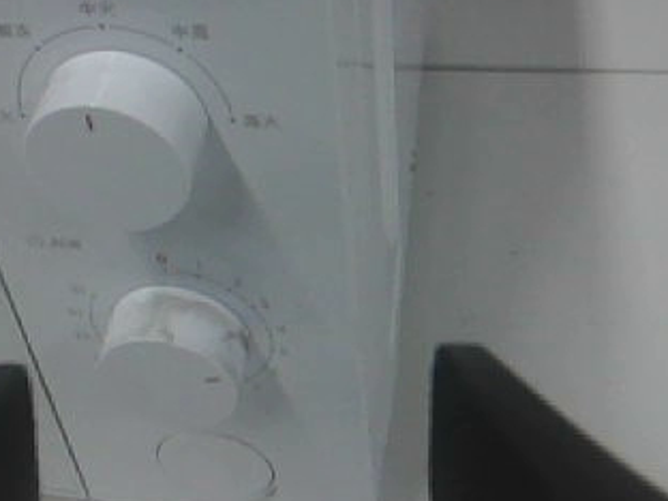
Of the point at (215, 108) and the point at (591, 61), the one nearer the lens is the point at (215, 108).
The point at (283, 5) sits 20 cm from the camera.
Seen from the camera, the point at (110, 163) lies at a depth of 21 cm.
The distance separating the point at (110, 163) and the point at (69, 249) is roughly 5 cm.
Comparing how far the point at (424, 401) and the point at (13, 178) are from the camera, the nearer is the point at (13, 178).
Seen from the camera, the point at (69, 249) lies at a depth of 26 cm.
